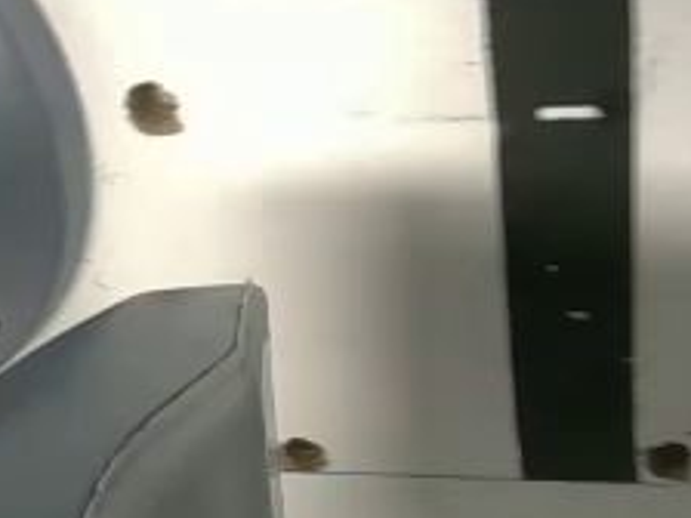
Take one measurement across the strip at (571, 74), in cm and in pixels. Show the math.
True size: about 1.9 cm
Endpoints: (491, 75), (630, 74)
Apparent size = sqrt((630 - 491)^2 + (75 - 74)^2) = 139 px
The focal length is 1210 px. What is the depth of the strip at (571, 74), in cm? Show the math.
Depth = focal length * true size / apparent size = 1210 * 1.9 / 139 = 16.5 cm
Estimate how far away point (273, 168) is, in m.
0.19
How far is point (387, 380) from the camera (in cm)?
20.7
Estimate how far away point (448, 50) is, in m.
0.17
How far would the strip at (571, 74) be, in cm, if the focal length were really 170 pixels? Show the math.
Depth = focal length * true size / apparent size = 170 * 1.9 / 139 = 2.3 cm
